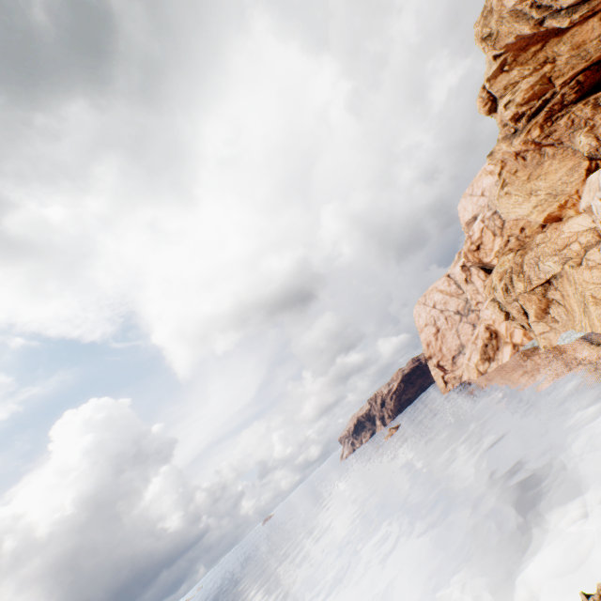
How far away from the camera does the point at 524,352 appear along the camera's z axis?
193 ft

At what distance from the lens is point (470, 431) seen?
147ft

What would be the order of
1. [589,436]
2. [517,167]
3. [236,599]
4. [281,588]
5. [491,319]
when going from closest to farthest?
[589,436]
[517,167]
[281,588]
[491,319]
[236,599]

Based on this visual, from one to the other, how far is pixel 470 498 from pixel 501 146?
49024mm

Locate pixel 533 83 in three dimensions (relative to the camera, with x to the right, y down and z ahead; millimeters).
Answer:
(27519, -25637, 35438)

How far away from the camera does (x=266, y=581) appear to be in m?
68.7

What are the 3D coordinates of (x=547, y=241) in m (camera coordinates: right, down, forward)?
(40.99, -9.76, 49.97)

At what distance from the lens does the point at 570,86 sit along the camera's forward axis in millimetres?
34656

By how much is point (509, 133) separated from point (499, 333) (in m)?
43.4

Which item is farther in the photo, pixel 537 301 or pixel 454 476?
pixel 537 301

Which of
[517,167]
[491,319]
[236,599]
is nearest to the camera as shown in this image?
[517,167]

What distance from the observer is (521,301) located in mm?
52219

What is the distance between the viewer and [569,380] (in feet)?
108

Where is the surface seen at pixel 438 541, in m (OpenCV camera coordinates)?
(12.31, 21.55, 26.89)

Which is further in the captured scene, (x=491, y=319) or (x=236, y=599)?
(x=236, y=599)

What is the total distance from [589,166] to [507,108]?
43.7 feet

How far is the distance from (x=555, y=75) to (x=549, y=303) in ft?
106

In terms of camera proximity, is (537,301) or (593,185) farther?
(537,301)

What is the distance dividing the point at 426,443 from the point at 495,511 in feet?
124

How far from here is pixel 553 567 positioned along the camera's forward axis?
16.0 metres

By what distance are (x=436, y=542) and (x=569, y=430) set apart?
15.1m

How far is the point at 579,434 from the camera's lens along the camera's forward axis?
77.9 ft

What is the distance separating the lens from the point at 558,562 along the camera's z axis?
1605 cm
